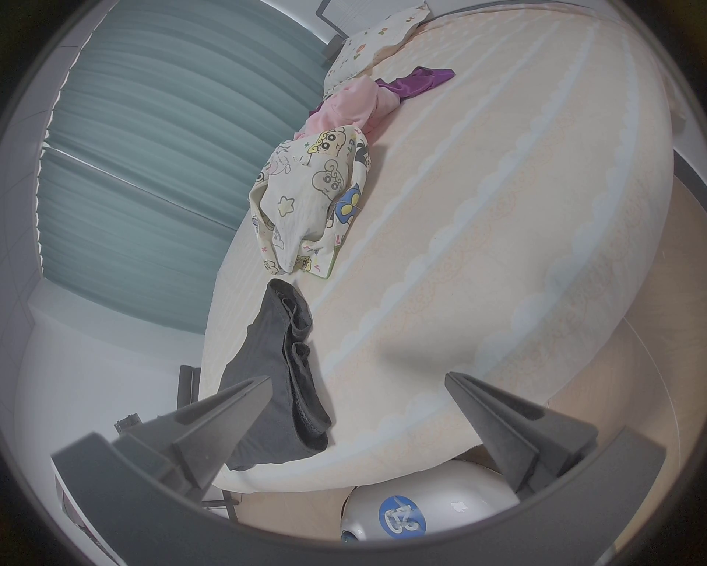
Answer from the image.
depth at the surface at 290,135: 48 in
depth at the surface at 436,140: 6 in
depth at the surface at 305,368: 7 in
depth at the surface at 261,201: 9 in
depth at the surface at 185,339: 75 in
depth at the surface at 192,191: 46 in
